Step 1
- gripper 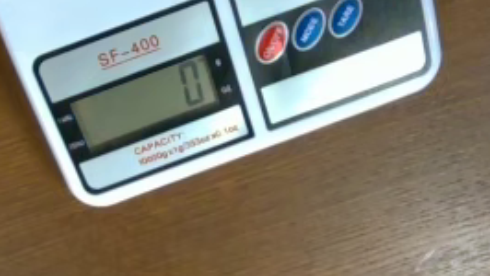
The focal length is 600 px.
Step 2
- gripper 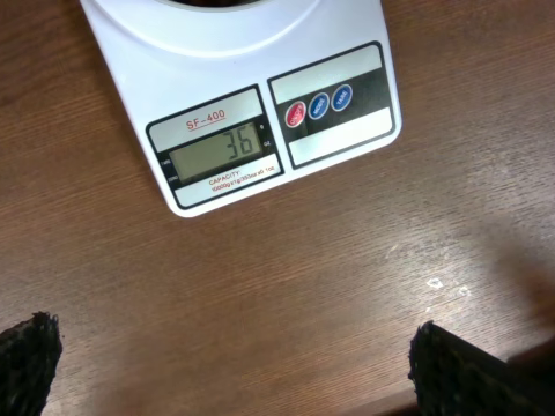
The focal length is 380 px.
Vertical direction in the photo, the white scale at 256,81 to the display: down.
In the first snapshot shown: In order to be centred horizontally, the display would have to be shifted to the right.
